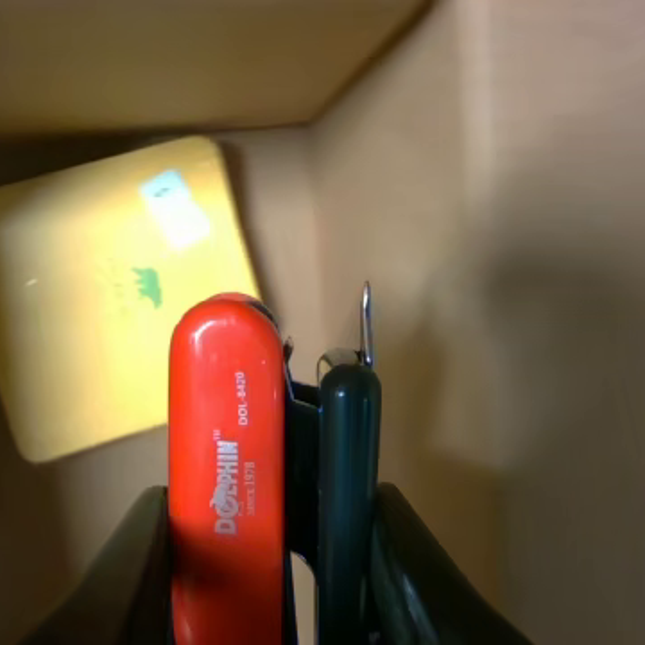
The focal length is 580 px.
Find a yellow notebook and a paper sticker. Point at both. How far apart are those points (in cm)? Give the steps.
Yellow notebook: pixel (97, 244), depth: about 16.6 cm
Paper sticker: pixel (165, 190), depth: about 16.7 cm
Gap across the image: about 2.5 cm
Depth gap = 16.7 - 16.6 = 0.1 cm
Total distance = sqrt(gap across the image^2 + depth gap^2) = sqrt(2.5^2 + 0.1^2) = 2.5 cm
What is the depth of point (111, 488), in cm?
18.5
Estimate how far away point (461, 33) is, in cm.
10.0
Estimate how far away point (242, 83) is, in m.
0.139
